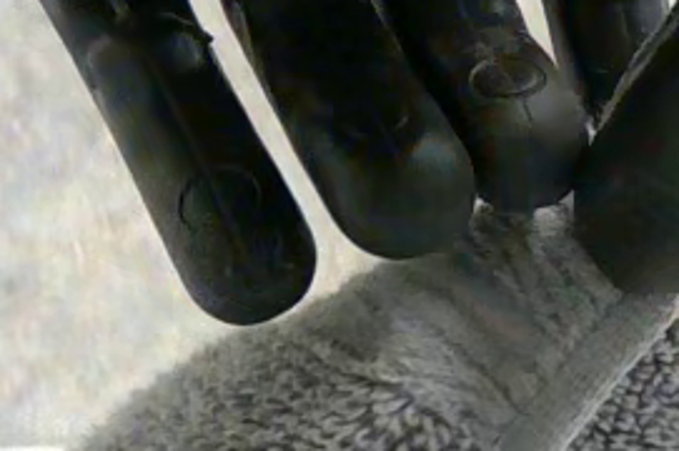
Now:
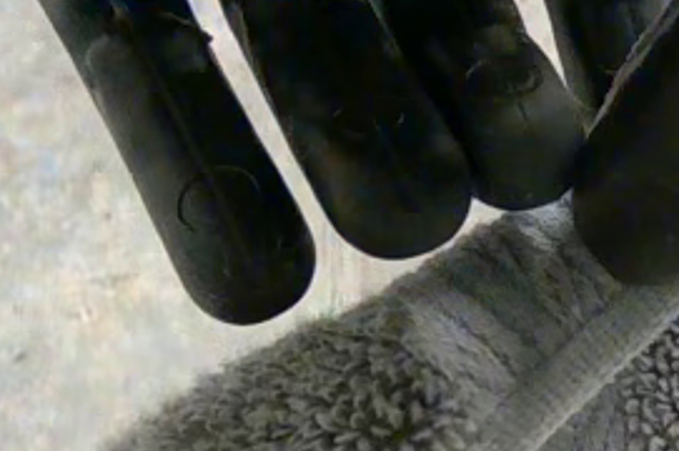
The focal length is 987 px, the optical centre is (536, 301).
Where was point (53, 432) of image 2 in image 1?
[32, 366]
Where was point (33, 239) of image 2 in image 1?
[38, 167]
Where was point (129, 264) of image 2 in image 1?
[129, 210]
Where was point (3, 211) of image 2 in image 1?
[12, 134]
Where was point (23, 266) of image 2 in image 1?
[24, 194]
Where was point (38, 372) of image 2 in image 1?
[25, 303]
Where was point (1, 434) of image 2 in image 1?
out of view
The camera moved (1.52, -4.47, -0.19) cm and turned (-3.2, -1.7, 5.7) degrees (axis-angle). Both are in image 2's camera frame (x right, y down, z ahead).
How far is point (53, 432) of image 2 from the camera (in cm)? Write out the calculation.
Same point in image 1: (32, 366)
Lens distortion: small
With the camera's turn undone = (32, 366) rotated by (3.2, 1.7, -5.7) degrees = (76, 358)
Disparity in y = 358 - 432 = -74 px
Pixels from centre = 358 - 301 = 57 px
Depth = (focal length * move down - pixels from centre * move ahead) / disparity = (987 * (-4.47) - 57 * (-0.19)) / (-74) = (-4411.89 - (-10.83)) / (-74) = -4401.06 / (-74) = 59.5 cm
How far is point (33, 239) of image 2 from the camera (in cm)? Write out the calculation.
Same point in image 1: (38, 167)
Lens distortion: small
With the camera's turn undone = (38, 167) rotated by (3.2, 1.7, -5.7) degrees = (57, 161)
Disparity in y = 161 - 239 = -78 px
Pixels from centre = 161 - 301 = -140 px
Depth = (focal length * move down - pixels from centre * move ahead) / disparity = (987 * (-4.47) - (-140) * (-0.19)) / (-78) = (-4411.89 - 26.6) / (-78) = -4438.49 / (-78) = 56.9 cm
